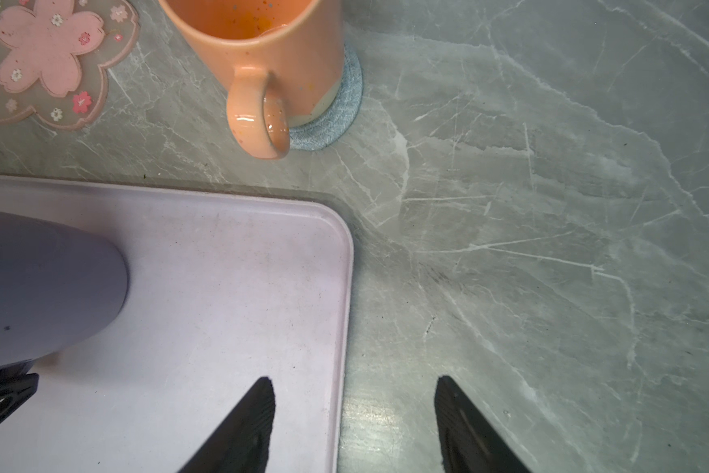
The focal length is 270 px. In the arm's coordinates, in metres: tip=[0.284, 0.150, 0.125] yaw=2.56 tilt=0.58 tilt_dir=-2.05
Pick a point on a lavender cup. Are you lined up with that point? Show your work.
Lavender cup: pixel (45, 290)
Spot straight below the gripper: (361, 323)
Gap right in the picture ~ -0.174 m
Gap up in the picture ~ 0.029 m
Picture right, in the arm's axes = (cos(yaw), sin(yaw)) = (cos(2.56), sin(2.56)) = (-0.836, 0.549)
Picture up, in the arm's axes = (-sin(yaw), cos(yaw)) = (-0.549, -0.836)
Move = gap right * picture right + gap up * picture up = -0.174 * (-0.836, 0.549) + 0.029 * (-0.549, -0.836) = (0.130, -0.120) m
Goal = tip + move = (0.284, 0.150) + (0.130, -0.120) = (0.414, 0.030) m
Length of the move = sqrt(0.130**2 + (-0.120)**2) = 0.177 m
Lined up (within 0.02 m)? 0.177 >= 0.02, so no
